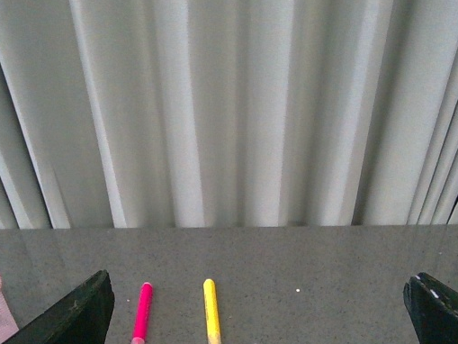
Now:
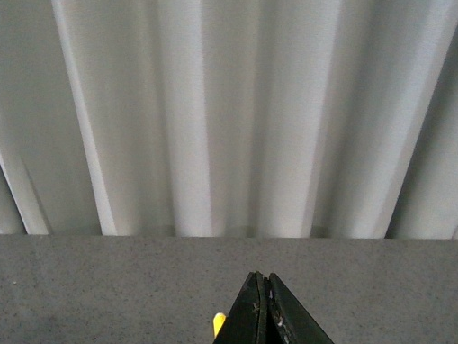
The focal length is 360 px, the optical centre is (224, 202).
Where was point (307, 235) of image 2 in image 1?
[284, 224]
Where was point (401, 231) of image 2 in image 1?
[365, 220]
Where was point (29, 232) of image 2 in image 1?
[55, 227]
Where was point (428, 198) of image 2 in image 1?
[382, 190]
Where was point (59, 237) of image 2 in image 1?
[80, 230]
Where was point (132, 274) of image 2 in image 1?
[139, 255]
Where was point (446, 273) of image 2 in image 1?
[397, 249]
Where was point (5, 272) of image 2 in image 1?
[37, 256]
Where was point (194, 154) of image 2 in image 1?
[188, 157]
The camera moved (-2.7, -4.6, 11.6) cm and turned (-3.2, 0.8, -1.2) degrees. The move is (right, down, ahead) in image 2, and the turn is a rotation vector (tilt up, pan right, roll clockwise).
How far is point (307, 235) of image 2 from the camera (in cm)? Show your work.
Match in image 1: (284, 224)
Lens distortion: small
Corrected for the turn = (284, 224) rotated by (3.2, -0.8, 1.2) degrees = (278, 205)
Shift in y = 205 - 235 = -30 px
Pixels from centre = 205 - 202 = 3 px
Depth = (focal length * move down - pixels from centre * move ahead) / shift = (360 * (-4.6) - 3 * 11.6) / (-30) = (-1656 - 34.8) / (-30) = -1690.8 / (-30) = 56.4 cm
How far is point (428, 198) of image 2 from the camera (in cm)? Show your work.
Match in image 1: (382, 190)
Lens distortion: small
Corrected for the turn = (382, 190) rotated by (3.2, -0.8, 1.2) degrees = (377, 173)
Shift in x = 377 - 428 = -51 px
Pixels from centre = 377 - 224 = 153 px
Depth = (focal length * move right - pixels from centre * move ahead) / shift = (360 * (-2.7) - 153 * 11.6) / (-51) = (-972 - 1774.8) / (-51) = -2746.8 / (-51) = 53.9 cm
